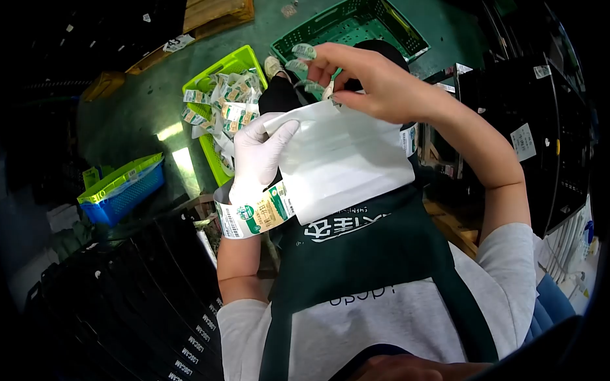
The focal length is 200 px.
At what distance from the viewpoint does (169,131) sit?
101.4 cm

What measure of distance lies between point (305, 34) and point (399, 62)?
0.662m

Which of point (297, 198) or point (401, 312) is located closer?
point (401, 312)

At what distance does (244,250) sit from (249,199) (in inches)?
4.09

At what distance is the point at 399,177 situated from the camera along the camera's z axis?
304 millimetres

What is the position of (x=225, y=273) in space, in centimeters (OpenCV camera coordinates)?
(-14.4, 15.2, 32.4)

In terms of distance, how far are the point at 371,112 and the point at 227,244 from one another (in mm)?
287

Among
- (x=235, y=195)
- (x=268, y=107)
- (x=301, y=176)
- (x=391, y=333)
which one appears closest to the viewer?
(x=391, y=333)

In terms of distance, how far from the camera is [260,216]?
0.286m

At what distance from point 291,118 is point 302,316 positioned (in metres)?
0.235

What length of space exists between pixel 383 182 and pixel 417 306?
20.0 cm

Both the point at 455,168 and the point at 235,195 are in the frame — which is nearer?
the point at 235,195

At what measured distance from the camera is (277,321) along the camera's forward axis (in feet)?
0.701

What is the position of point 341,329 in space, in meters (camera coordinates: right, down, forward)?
(0.040, 0.151, 0.179)

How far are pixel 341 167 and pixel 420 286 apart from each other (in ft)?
0.665

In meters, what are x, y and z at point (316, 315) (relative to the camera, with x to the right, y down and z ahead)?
(0.014, 0.145, 0.199)

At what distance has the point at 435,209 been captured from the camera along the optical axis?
2.711 ft

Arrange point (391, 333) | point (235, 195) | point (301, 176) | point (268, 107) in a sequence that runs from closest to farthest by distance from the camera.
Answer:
point (391, 333), point (235, 195), point (301, 176), point (268, 107)

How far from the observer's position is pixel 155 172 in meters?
0.989

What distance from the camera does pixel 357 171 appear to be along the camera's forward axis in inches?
11.96

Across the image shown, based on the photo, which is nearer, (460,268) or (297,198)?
(460,268)

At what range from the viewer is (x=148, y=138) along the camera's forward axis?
3.438 feet

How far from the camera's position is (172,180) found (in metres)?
1.109
